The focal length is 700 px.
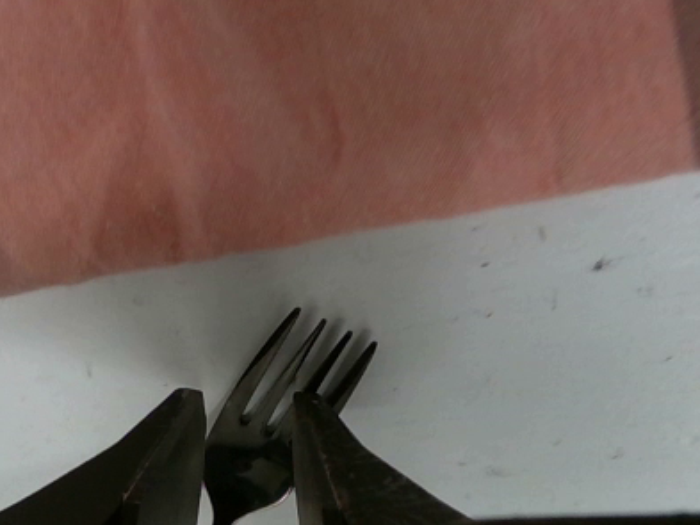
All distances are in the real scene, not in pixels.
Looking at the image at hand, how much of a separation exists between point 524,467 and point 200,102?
0.098 metres

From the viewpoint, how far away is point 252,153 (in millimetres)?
108

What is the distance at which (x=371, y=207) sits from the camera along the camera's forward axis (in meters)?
0.110

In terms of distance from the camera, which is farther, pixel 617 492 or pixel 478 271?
pixel 617 492

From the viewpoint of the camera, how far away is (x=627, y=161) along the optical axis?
9.9 centimetres

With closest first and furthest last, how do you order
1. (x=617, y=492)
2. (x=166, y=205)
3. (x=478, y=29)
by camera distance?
(x=478, y=29) < (x=166, y=205) < (x=617, y=492)

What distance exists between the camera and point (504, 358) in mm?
130

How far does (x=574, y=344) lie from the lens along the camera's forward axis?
4.93 inches

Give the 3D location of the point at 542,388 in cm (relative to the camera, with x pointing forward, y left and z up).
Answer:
(13.3, -3.6, -2.4)

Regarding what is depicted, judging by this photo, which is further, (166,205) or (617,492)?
(617,492)

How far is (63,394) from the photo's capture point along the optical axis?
0.162m

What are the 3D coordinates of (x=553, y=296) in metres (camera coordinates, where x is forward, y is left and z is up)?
(0.120, -0.033, -0.006)

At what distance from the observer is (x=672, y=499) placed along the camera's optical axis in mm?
144

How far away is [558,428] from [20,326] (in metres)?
0.117

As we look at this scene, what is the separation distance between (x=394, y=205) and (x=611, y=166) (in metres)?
0.030

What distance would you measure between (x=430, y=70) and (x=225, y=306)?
0.203 feet

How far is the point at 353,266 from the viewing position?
12.3 centimetres

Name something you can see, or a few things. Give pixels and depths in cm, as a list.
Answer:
- dark fork [250, 465]: 14.8 cm
